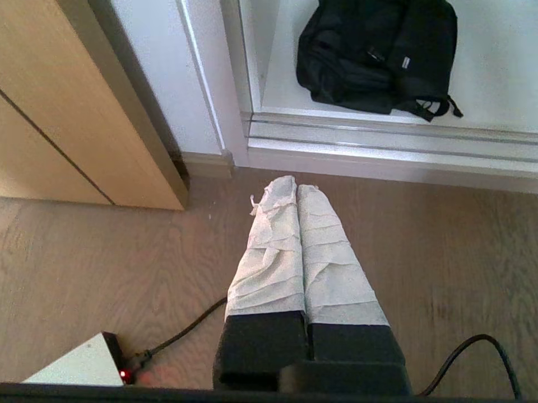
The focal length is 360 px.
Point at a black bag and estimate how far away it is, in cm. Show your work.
Pixel: (376, 43)
Endpoints: (297, 60), (453, 60)
Apparent span = 453 - 297 = 156 px
Physical span ≈ 34.5 cm
Distance from the camera = focal length × physical span / apparent span = 360 × 34.5 / 156 = 79.6 cm
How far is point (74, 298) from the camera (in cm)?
73.0
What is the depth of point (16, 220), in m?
0.811
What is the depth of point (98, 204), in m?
0.812
